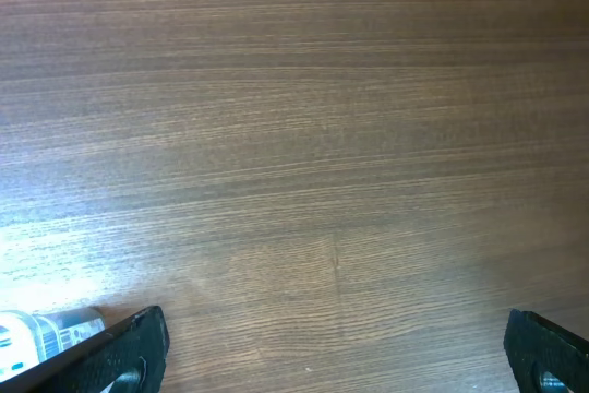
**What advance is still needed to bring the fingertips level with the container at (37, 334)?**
98 millimeters

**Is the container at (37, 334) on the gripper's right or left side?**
left

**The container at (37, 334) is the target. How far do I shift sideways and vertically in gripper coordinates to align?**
202 millimeters to the left / 107 millimeters down

